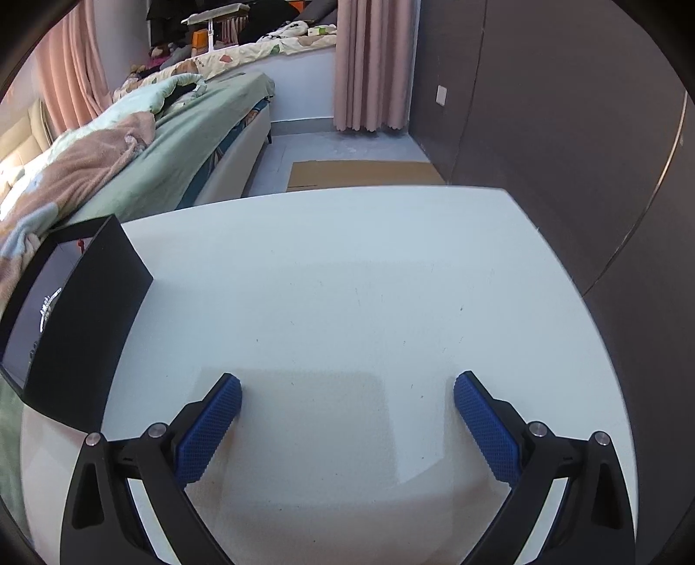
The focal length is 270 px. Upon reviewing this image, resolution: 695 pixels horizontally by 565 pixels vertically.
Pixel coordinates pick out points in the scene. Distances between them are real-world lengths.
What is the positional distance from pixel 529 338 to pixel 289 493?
145 mm

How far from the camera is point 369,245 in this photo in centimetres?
16.7

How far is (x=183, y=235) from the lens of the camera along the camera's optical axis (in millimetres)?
178

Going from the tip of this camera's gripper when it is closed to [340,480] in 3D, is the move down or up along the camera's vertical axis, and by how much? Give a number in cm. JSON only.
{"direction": "down", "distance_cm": 3.8}

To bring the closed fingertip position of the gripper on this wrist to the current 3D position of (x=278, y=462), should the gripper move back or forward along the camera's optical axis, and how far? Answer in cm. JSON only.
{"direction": "back", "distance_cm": 3.5}

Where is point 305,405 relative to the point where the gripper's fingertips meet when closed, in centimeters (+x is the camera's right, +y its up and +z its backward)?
(-1.9, -1.1, 1.9)

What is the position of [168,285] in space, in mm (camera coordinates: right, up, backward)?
(-119, 8, -149)

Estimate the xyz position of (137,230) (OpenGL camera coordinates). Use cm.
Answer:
(-19.4, 6.2, -18.5)

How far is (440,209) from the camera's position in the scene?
0.191 metres

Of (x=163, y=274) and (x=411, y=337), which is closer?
(x=411, y=337)

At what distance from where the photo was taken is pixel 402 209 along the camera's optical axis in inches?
7.46

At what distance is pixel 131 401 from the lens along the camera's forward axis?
102 mm

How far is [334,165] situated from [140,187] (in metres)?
0.992

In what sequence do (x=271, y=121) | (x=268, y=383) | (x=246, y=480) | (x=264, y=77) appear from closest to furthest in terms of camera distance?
(x=246, y=480) < (x=268, y=383) < (x=264, y=77) < (x=271, y=121)

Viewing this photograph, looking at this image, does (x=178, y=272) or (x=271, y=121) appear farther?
(x=271, y=121)

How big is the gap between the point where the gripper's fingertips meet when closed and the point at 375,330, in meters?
0.024

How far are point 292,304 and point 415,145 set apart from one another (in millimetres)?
1545

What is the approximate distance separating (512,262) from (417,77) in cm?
155.0

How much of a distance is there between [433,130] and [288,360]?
135.6cm

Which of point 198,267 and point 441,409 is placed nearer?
point 441,409

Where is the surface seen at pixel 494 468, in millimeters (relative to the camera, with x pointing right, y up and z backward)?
(49, -57, -65)

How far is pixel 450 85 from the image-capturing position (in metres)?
0.802

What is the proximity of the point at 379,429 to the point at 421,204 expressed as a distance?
0.539 ft

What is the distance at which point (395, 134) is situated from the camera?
1.431 meters

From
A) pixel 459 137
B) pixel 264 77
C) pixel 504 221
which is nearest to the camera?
pixel 504 221

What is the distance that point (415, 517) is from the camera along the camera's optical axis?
79mm

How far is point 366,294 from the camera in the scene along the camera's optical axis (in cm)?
14.5
